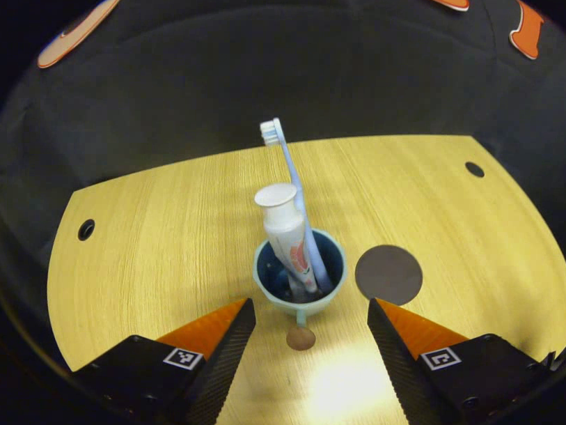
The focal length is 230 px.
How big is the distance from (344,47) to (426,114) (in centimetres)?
27.6

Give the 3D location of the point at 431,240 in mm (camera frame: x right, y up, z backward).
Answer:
(241, -53, -304)

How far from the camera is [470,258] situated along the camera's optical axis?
10.76 inches

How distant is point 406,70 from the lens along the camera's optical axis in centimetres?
28.4

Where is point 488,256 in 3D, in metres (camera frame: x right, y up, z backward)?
(0.368, -0.094, -0.268)

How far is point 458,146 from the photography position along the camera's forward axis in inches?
17.33

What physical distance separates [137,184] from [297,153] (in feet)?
1.229

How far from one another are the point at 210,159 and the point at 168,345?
452mm

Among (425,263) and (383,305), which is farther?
(425,263)

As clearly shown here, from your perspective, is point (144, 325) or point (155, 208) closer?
point (144, 325)

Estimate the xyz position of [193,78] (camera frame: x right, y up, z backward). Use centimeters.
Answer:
(-15.1, 23.8, -27.3)

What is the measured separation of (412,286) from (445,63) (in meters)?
0.465

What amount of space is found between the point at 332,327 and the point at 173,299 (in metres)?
0.233

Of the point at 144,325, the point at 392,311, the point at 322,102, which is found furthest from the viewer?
the point at 322,102

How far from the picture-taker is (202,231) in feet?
1.185

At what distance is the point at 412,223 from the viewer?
32.8 centimetres

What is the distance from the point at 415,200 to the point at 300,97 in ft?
0.979

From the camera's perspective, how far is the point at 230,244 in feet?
1.127

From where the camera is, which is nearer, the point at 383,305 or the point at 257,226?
the point at 383,305

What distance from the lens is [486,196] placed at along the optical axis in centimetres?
34.5

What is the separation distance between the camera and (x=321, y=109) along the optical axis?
1.219 feet

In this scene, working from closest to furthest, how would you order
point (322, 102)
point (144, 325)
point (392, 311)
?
point (392, 311), point (144, 325), point (322, 102)

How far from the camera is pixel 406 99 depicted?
0.349 metres
